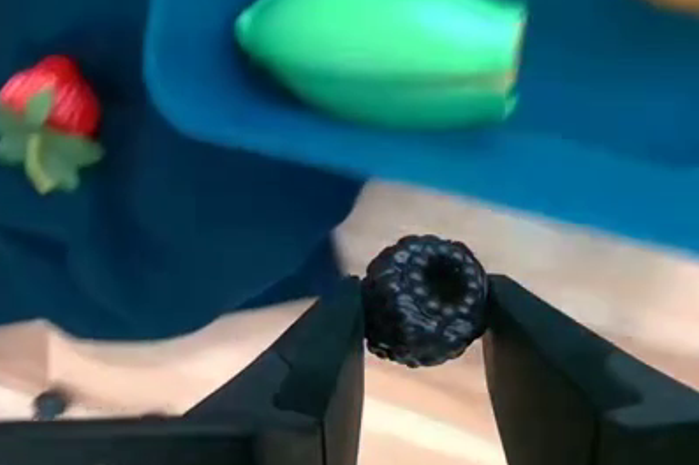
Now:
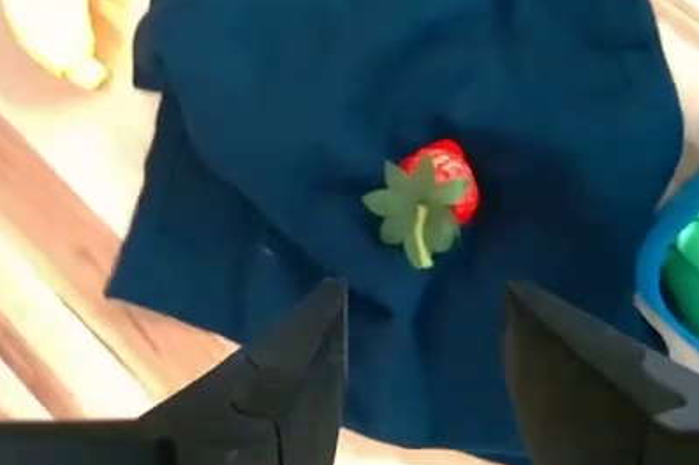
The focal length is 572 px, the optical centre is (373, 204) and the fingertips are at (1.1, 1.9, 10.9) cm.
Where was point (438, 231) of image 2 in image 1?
[59, 148]
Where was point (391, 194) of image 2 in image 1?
[5, 141]
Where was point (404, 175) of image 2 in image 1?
out of view
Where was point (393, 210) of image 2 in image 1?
[17, 153]
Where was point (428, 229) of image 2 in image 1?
[47, 153]
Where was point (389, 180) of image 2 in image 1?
out of view
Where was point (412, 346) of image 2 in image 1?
[100, 261]
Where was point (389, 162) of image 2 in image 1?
out of view
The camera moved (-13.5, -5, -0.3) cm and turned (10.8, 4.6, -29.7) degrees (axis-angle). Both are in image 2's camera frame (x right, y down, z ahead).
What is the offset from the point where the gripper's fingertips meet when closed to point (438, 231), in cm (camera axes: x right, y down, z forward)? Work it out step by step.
Match in image 1: (59, 148)
Lens distortion: small
Without the rotation = (59, 148) rotated by (-10.8, -4.6, 29.7) degrees = (52, 88)
Disparity in x = 52 - 438 = -386 px
Pixels from centre = 52 - 373 = -321 px
Depth = (focal length * move right - pixels from centre * move ahead) / disparity = (572 * (-13.5) - (-321) * (-0.3)) / (-386) = (-7722 - 96.3) / (-386) = -7818.3 / (-386) = 20.3 cm
Right of the camera = (x - centre x) * depth / focal length = (438 - 373) * 20.3 / 572 = 2.3 cm
Down from the camera = (y - centre y) * depth / focal length = (231 - 204) * 20.3 / 572 = 1.0 cm
Offset = (right, down, depth) - fingertips = (2.3, 1.0, 20.3) - (1.1, 1.9, 10.9) = (1.2, -0.9, 9.4) cm
Between the fingers? no
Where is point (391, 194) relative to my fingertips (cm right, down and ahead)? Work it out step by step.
Match in image 1: (5, 141)
Lens distortion: small
Without the rotation = (5, 141) rotated by (-10.8, -4.6, 29.7) degrees = (8, 55)
Disparity in x = 8 - 391 = -383 px
Pixels from centre = 8 - 373 = -365 px
Depth = (focal length * move right - pixels from centre * move ahead) / disparity = (572 * (-13.5) - (-365) * (-0.3)) / (-383) = (-7722 - 109.5) / (-383) = -7831.5 / (-383) = 20.4 cm
Right of the camera = (x - centre x) * depth / focal length = (391 - 373) * 20.4 / 572 = 0.6 cm
Down from the camera = (y - centre y) * depth / focal length = (194 - 204) * 20.4 / 572 = -0.4 cm
Offset = (right, down, depth) - fingertips = (0.6, -0.4, 20.4) - (1.1, 1.9, 10.9) = (-0.5, -2.3, 9.5) cm
Between the fingers? no
